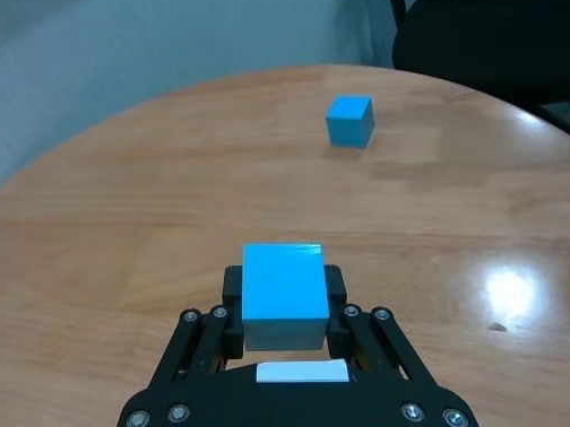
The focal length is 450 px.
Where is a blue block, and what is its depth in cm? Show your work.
Position in the image: (284, 275)
Edges: (285, 243), (285, 349)
Span in pixels = 349 − 243 = 106 px
Actual span ≈ 3.6 cm
Depth = focal length × actual span / span in pixels = 450 × 3.6 / 106 = 15.3 cm
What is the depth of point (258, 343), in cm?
15.3
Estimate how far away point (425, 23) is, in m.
1.149
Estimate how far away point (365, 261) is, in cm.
28.2
